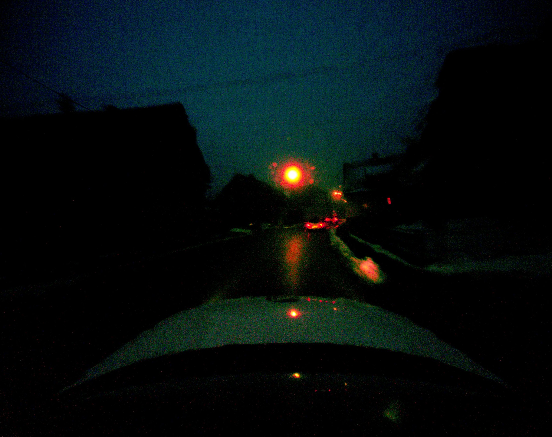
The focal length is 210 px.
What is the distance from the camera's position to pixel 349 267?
5.87 metres

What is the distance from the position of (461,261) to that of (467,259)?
200mm

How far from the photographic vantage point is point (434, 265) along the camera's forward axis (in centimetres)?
514

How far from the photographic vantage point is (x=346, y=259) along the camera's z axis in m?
6.77

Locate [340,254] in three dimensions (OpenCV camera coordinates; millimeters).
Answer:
(2331, 1396, 7936)

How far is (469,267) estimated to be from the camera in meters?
4.84

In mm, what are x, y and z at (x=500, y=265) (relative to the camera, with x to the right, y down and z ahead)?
(5195, 1105, 4853)

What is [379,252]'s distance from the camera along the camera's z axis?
7.96 m

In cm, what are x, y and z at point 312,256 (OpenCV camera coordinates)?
(131, 154, 828)

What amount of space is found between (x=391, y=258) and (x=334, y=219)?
2624 centimetres

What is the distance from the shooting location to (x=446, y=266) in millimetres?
5023

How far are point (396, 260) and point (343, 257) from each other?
5.32 feet

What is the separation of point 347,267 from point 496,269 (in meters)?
3.32

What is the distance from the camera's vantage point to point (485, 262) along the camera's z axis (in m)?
4.92

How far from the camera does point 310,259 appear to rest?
7.56 meters

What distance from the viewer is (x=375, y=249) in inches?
340
